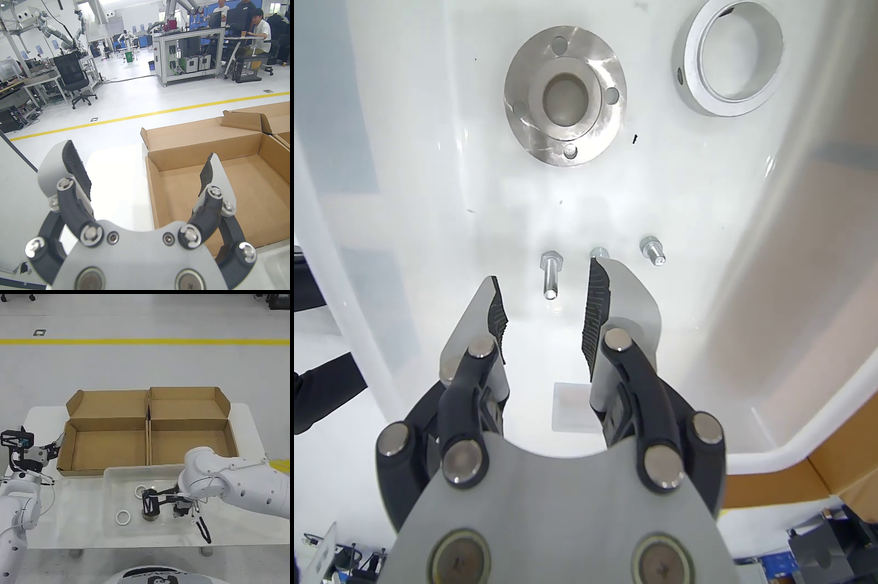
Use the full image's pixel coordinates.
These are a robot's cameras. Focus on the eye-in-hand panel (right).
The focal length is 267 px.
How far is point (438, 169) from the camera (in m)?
0.145
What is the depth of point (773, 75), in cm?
10.7
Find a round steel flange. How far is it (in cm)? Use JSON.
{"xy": [565, 108], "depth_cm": 11.1}
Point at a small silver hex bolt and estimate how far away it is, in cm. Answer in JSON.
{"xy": [551, 274], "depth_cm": 16.5}
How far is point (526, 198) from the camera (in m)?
0.154
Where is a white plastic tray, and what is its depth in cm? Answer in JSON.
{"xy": [337, 220], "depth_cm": 6.7}
